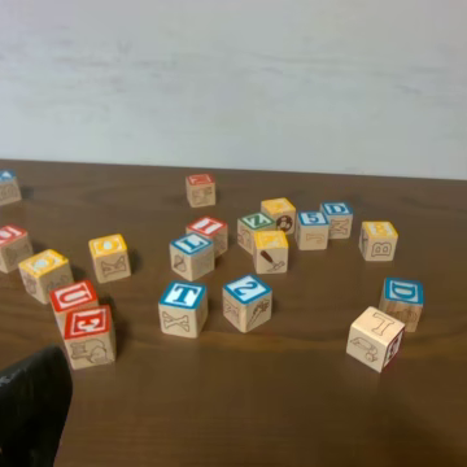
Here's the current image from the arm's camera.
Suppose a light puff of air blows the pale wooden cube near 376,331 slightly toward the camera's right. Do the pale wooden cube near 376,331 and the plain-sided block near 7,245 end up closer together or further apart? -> further apart
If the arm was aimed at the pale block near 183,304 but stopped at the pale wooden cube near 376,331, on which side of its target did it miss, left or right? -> right
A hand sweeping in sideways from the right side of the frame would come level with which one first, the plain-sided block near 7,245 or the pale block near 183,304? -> the pale block
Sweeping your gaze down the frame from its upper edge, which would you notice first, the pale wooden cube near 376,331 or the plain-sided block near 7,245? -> the plain-sided block
